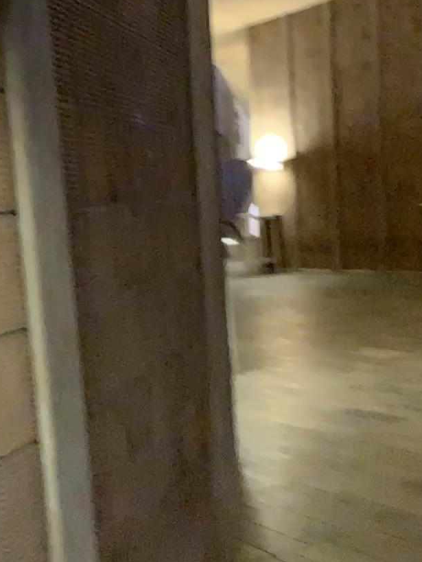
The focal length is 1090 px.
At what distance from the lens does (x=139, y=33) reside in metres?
3.58

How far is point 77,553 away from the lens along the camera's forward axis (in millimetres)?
2591

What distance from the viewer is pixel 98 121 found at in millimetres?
3115

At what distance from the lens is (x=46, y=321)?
251 centimetres

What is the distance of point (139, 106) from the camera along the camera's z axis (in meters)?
3.53

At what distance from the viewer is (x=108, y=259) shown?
10.3 ft

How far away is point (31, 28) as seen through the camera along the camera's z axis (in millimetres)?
2468

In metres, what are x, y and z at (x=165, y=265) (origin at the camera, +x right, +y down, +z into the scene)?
(-0.16, -0.05, 3.80)

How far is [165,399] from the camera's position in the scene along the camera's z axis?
3764 mm

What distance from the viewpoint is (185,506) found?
413 centimetres
